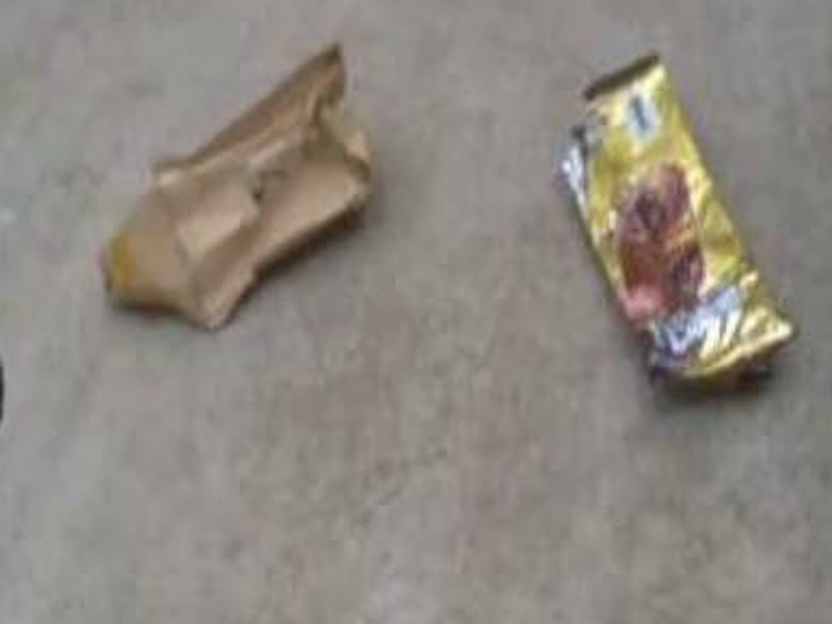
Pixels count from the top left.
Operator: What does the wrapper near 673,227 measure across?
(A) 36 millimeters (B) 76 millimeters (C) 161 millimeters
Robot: (B) 76 millimeters
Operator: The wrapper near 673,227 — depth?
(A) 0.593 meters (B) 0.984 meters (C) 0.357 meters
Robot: (A) 0.593 meters
